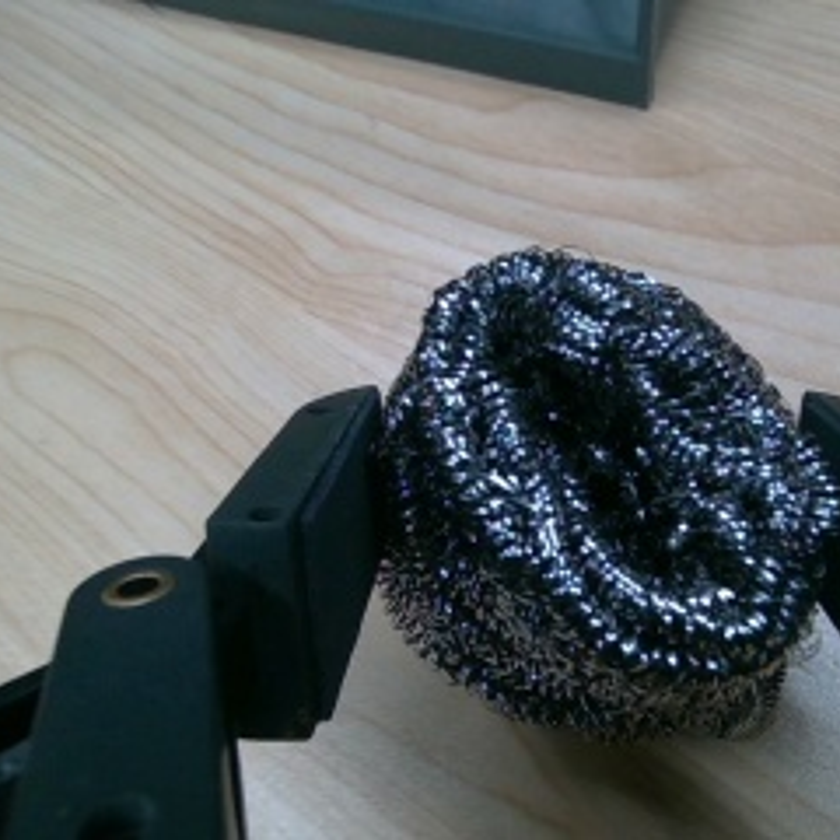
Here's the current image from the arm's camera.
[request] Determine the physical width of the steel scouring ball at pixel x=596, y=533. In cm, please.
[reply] approx. 5.0 cm
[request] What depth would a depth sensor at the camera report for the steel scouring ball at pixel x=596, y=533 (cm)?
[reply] approx. 7.6 cm
